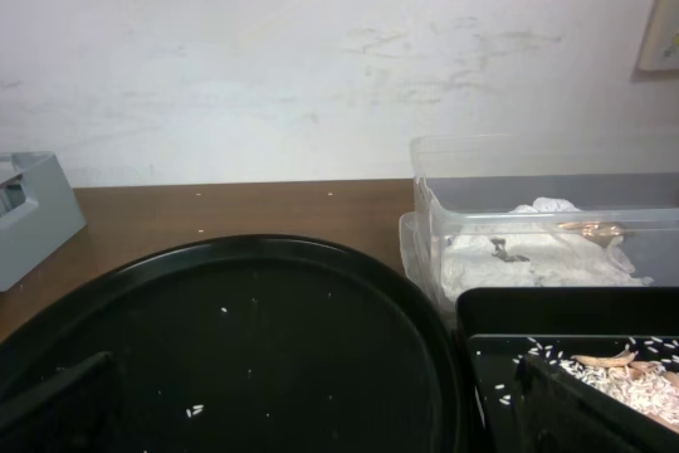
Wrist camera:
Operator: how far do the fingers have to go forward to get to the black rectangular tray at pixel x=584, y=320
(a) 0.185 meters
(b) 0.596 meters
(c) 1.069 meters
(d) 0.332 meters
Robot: a
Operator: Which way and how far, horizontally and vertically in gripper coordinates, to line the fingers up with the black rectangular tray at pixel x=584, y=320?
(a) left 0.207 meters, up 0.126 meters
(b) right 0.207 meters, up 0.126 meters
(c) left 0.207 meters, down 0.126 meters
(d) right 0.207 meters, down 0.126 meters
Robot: d
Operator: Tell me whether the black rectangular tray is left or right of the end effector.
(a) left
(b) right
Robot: b
